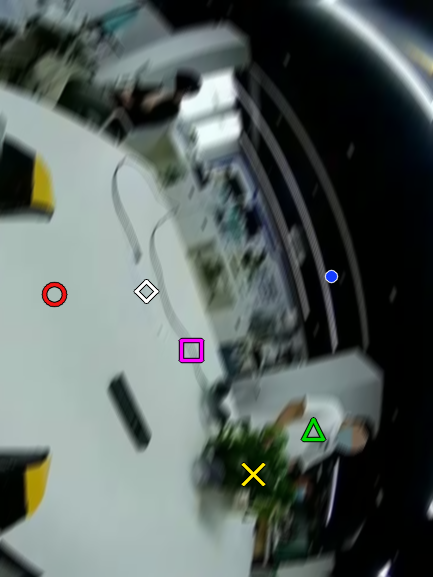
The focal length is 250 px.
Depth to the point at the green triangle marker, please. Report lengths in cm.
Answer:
137 cm
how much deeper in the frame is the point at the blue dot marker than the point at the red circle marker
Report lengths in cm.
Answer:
398 cm
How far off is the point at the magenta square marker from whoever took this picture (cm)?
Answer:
84 cm
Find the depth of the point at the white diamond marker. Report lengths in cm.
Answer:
65 cm
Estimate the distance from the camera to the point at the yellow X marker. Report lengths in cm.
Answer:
60 cm
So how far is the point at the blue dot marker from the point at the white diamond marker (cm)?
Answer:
433 cm
